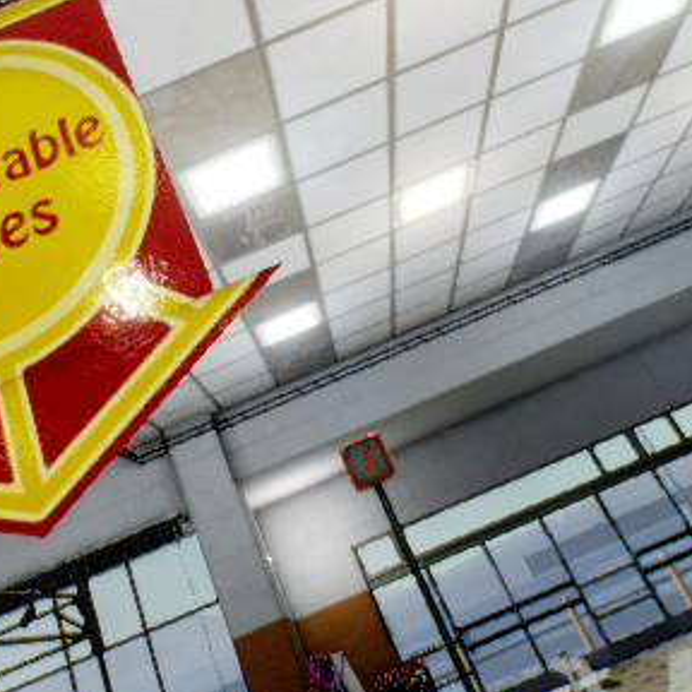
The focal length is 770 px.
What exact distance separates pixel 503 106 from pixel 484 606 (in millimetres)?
47339

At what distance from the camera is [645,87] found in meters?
7.47

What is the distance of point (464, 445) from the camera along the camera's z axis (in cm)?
1395

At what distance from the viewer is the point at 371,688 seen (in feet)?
42.6

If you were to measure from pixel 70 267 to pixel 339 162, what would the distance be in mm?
5512

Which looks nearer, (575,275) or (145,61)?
(145,61)

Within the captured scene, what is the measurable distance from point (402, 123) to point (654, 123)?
357 cm

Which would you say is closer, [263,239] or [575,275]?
[263,239]

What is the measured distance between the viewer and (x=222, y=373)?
9.76 m

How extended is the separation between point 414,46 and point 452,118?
48.9 inches

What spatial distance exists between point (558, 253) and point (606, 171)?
2.16 m

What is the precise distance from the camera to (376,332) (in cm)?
1089

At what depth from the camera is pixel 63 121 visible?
102cm

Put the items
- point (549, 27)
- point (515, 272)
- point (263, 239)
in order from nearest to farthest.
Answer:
point (549, 27) < point (263, 239) < point (515, 272)

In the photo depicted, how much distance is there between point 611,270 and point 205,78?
27.4 ft

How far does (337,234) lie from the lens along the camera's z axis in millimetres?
7504

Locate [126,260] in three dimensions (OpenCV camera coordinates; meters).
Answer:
(-0.29, -0.11, 0.95)

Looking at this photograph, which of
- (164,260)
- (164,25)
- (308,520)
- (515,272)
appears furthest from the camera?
(308,520)

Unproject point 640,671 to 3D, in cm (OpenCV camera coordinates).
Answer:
(377, 417, 1174)

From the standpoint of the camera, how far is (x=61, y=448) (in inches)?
35.0

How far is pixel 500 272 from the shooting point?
1079 cm

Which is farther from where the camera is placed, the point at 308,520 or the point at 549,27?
the point at 308,520

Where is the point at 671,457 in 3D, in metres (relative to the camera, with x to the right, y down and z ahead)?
(5.14, 1.65, 13.87)
